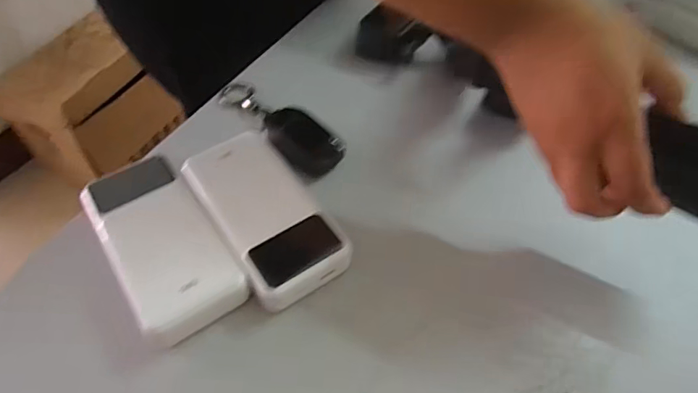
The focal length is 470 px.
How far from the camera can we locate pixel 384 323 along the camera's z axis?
1.039 ft

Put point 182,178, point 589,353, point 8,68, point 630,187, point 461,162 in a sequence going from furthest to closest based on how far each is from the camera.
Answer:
1. point 8,68
2. point 461,162
3. point 182,178
4. point 589,353
5. point 630,187

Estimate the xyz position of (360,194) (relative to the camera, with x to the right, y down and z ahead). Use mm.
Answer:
(10, -1, 379)

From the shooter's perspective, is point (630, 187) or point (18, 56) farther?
point (18, 56)

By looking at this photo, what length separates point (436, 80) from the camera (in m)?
0.452

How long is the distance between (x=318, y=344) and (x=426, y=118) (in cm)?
22.4

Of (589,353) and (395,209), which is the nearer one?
(589,353)

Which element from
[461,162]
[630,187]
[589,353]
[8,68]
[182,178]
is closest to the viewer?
[630,187]

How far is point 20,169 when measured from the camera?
136.7cm

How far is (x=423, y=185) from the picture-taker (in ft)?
1.288

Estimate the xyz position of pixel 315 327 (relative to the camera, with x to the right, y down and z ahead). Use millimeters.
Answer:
(-22, 86, 311)

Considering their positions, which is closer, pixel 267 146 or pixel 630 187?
pixel 630 187

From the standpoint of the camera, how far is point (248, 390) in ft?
0.920

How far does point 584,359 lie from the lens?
298 mm

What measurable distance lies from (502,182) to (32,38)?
4.294 feet

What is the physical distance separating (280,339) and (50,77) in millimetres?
1307

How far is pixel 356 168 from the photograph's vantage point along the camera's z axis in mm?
391

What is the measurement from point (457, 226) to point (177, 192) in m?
0.218

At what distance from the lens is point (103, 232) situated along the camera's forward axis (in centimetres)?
32.6

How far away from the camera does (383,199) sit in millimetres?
382

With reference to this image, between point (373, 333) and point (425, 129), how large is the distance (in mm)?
192

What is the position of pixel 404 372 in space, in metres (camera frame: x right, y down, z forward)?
(0.035, 0.112, 0.299)

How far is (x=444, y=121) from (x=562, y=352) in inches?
8.36
